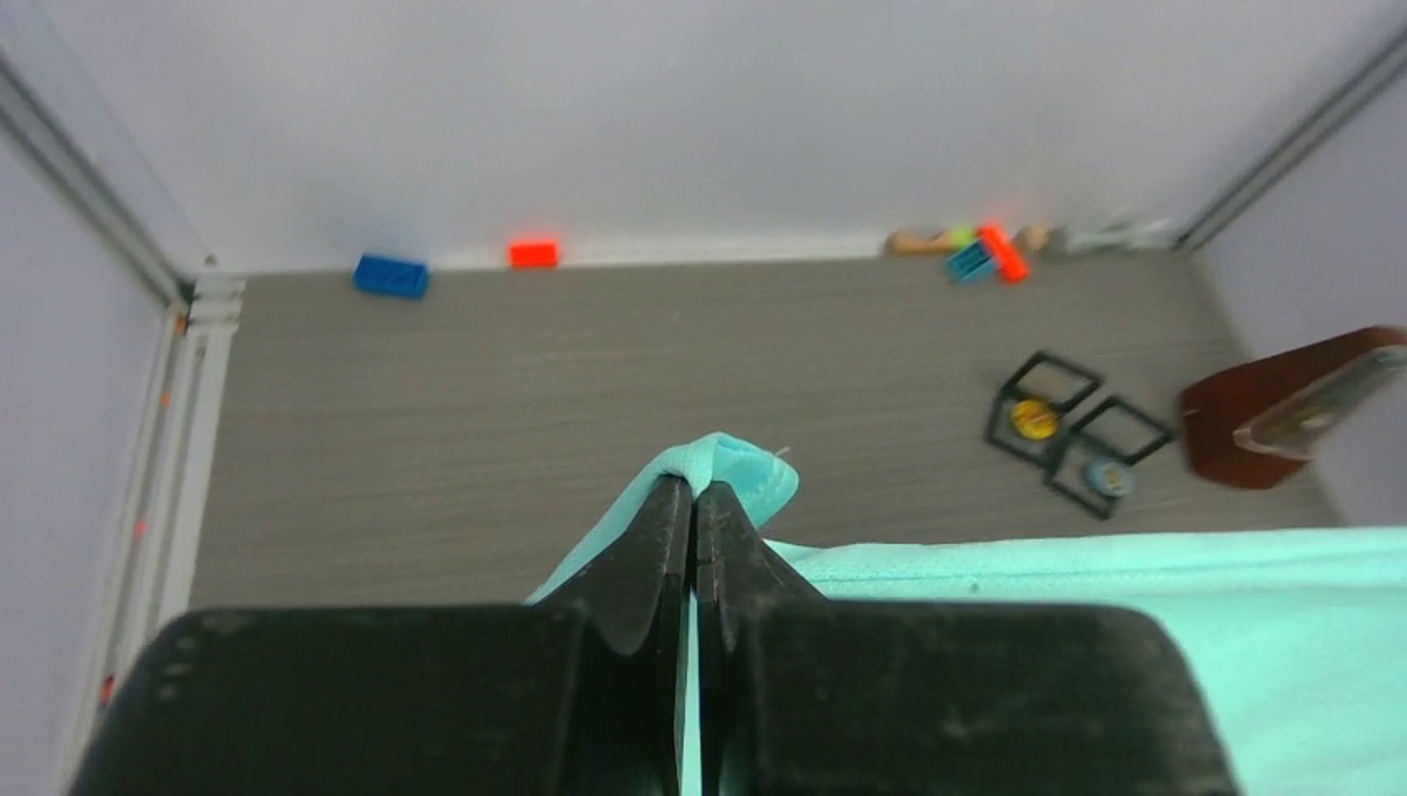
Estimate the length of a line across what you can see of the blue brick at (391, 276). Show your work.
Physical span ~ 7.3 cm
Edges: (353, 271), (429, 282)
Apparent span = sqrt((429 - 353)**2 + (282 - 271)**2) = 77 px
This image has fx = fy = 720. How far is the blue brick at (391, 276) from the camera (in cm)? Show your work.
Distance from the camera = focal length * physical span / apparent span = 720 * 7.3 / 77 = 68.3 cm
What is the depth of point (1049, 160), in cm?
77.3
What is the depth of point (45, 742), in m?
0.513
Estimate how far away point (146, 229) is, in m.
0.648
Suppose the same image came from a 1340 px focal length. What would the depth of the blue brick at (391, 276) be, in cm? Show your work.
Distance from the camera = focal length * physical span / apparent span = 1340 * 7.3 / 77 = 127.0 cm
